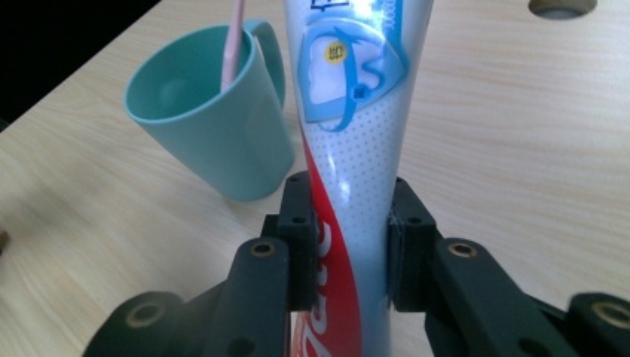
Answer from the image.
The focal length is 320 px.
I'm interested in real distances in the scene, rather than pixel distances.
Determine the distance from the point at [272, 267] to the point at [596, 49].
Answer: The distance of the point at [272, 267] from the point at [596, 49] is about 31.1 centimeters.
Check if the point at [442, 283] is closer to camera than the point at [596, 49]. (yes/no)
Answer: Yes.
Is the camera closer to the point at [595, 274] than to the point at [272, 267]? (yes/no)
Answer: No.
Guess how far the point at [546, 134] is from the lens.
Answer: Looking through the camera, the point at [546, 134] is about 21.8 centimeters away.
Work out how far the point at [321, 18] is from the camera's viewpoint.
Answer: The depth of the point at [321, 18] is 6.8 centimeters.
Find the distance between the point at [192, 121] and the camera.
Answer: The point at [192, 121] is at a depth of 16.8 centimeters.
